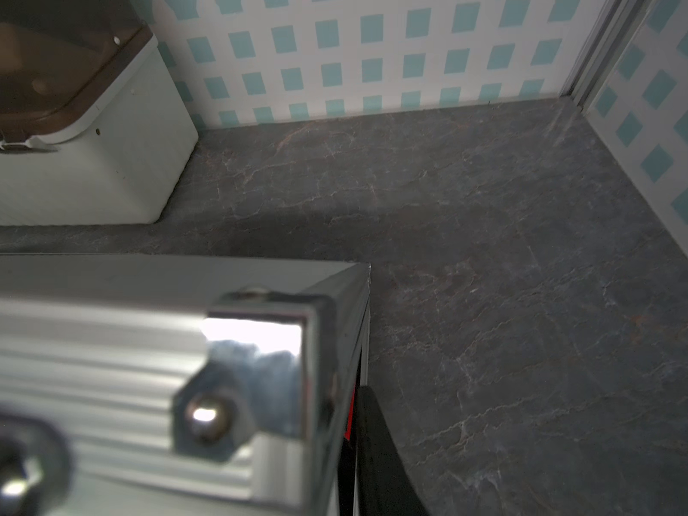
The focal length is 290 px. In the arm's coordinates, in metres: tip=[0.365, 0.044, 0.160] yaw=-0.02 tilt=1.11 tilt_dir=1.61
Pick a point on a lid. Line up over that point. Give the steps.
Lid: at (26, 59)
Going straight down, the gripper lands at: (360, 453)
Offset right in the picture: about -0.235 m
Offset up in the picture: about 0.221 m
Picture right, in the arm's axes = (cos(yaw), sin(yaw)) = (cos(-0.02), sin(-0.02)) = (1.000, -0.020)
Picture up, in the arm's axes = (-sin(yaw), cos(yaw)) = (0.020, 1.000)
Move = offset right * picture right + offset up * picture up = -0.235 * (1.000, -0.020) + 0.221 * (0.020, 1.000) = (-0.231, 0.226) m
Target = tip + move = (0.365, 0.044) + (-0.231, 0.226) = (0.134, 0.270) m
Distance to move = sqrt((-0.231)^2 + 0.226^2) = 0.323 m
Lined up before moving (within 0.02 m)? 0.323 >= 0.02, so no
